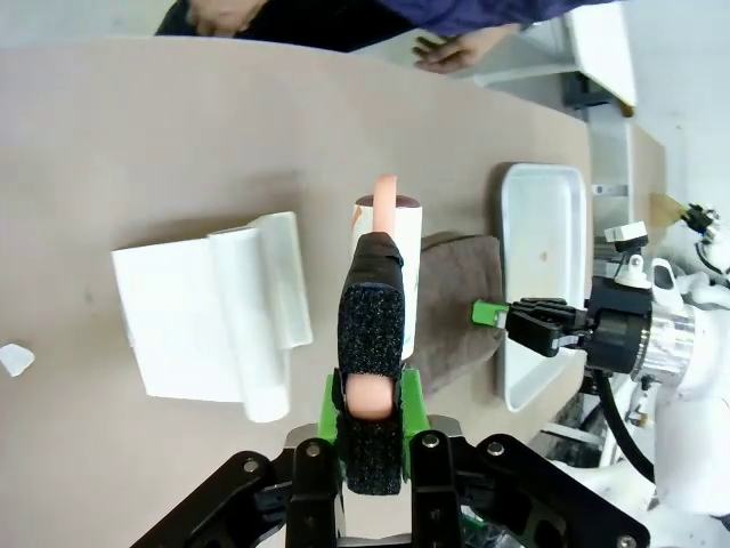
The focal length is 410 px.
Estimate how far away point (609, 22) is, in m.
0.950
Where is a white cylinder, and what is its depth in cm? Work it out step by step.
Pixel: (259, 360)
Edges: (227, 330), (274, 320)
Apparent span = sqrt((274 - 227)^2 + (330 - 320)^2) = 48 px
True span ≈ 2.6 cm
Depth = focal length * true span / apparent span = 410 * 2.6 / 48 = 22.2 cm
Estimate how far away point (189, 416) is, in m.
0.282
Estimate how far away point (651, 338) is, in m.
0.297
